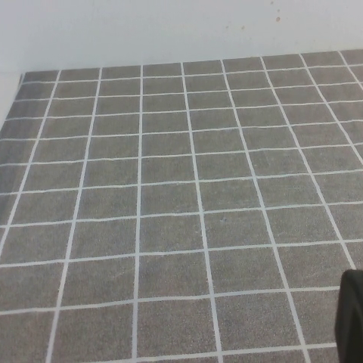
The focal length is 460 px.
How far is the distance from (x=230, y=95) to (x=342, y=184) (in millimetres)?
189

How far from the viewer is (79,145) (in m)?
0.46

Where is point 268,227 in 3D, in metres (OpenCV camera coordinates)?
(0.069, 0.036, 0.359)

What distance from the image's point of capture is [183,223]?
0.36 m

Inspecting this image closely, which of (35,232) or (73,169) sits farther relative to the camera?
(73,169)

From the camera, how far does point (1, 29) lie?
0.56 meters

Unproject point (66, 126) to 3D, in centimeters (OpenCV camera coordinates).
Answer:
(-12.1, -5.8, 48.8)

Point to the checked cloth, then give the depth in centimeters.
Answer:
[183,197], 39.2 centimeters

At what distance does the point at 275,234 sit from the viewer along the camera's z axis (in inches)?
13.89

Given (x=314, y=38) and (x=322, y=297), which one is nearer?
(x=322, y=297)

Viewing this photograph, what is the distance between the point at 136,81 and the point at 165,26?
78 mm

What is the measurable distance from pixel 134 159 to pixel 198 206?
9.2 cm

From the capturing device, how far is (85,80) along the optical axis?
572mm

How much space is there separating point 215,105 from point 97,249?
0.790 feet

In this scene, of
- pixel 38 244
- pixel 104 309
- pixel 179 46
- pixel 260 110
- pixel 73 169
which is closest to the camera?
pixel 104 309

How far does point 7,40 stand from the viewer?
0.57m

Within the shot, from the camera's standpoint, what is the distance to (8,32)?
1.841 ft

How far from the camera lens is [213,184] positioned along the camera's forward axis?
1.323 feet
